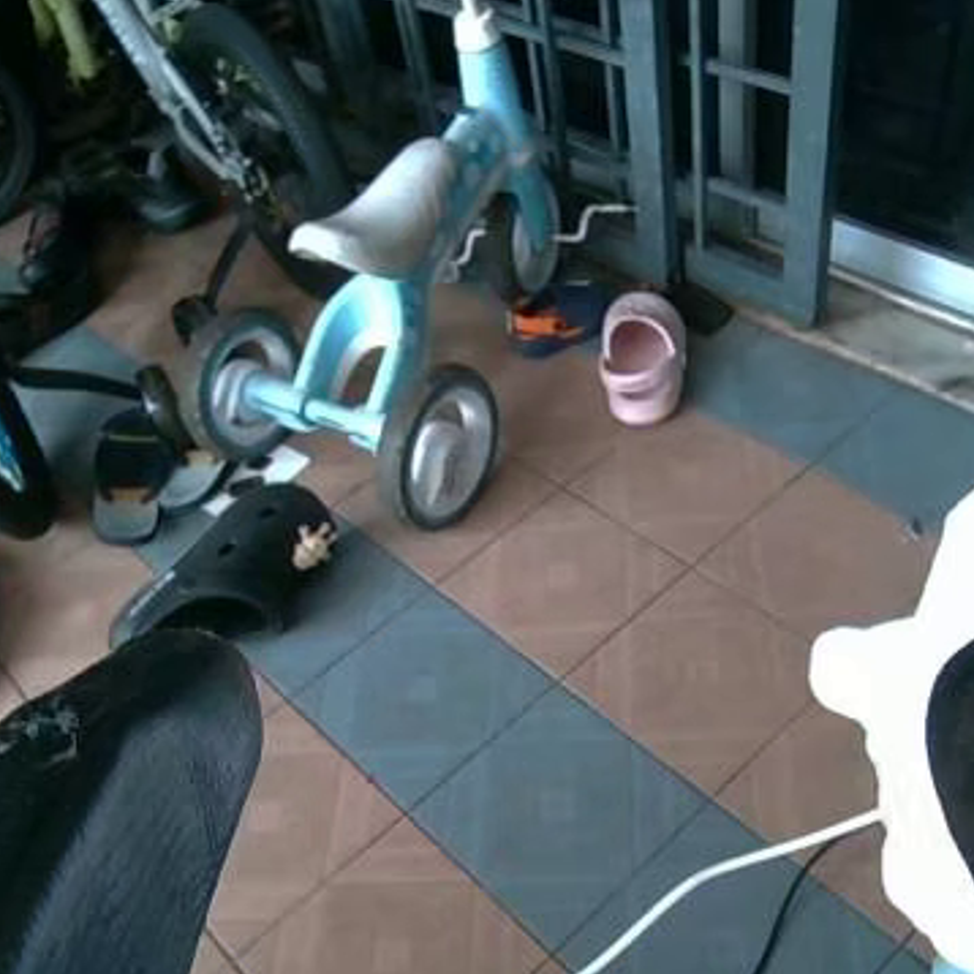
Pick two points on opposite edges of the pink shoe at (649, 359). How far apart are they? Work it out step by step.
Actual size: about 9.2 cm
Endpoints: (602, 359), (684, 359)
Apparent size = 684 - 602 = 82 px
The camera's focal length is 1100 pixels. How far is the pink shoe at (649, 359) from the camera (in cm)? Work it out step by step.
Depth = focal length * actual size / apparent size = 1100 * 9.2 / 82 = 123.4 cm
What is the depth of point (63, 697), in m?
0.074
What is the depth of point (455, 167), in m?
1.131
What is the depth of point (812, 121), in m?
1.047
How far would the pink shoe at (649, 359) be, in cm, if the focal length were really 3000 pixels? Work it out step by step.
Depth = focal length * actual size / apparent size = 3000 * 9.2 / 82 = 336.6 cm
